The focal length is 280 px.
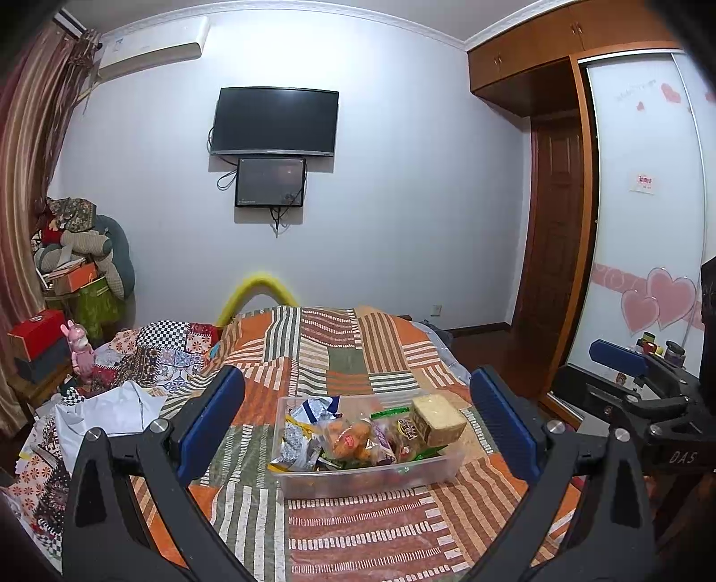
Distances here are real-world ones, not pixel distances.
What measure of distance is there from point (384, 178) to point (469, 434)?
5.186ft

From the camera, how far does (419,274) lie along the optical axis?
6.351ft

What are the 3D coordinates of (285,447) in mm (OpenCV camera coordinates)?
(-91, 193, 291)

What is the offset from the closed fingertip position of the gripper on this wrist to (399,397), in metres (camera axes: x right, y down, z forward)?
(0.069, 0.149, 0.310)

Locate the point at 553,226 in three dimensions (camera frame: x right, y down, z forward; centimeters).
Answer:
(155.4, -50.9, 176.4)

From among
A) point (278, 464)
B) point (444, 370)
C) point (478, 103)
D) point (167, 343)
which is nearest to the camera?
point (278, 464)

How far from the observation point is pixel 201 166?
130.5cm

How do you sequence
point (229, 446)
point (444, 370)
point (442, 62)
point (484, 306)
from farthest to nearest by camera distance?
point (484, 306)
point (442, 62)
point (444, 370)
point (229, 446)

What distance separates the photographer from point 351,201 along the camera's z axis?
1644mm

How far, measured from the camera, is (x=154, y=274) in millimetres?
1370

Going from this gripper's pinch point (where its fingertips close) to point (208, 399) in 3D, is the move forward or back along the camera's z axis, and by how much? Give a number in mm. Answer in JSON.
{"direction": "back", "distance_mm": 46}

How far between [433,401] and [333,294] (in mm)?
1460

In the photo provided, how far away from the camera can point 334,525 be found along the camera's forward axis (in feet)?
0.81

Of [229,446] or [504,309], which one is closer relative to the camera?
[229,446]

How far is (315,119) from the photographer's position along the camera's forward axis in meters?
1.37

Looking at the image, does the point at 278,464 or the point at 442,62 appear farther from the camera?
the point at 442,62

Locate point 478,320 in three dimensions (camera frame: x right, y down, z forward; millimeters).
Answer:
(1047, 268, 2261)

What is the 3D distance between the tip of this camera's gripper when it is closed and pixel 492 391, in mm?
64

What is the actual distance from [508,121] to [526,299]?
62.23 inches

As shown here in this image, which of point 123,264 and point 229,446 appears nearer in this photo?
point 229,446

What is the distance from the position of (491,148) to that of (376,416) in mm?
2213

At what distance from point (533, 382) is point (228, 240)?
7.138 feet

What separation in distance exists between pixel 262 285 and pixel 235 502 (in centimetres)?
143.6

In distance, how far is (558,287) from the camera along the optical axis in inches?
68.45

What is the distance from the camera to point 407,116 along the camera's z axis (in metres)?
1.57

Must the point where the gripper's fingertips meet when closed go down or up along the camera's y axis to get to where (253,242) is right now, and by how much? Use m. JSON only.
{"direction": "up", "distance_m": 0.313}

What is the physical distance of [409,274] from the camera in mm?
1910
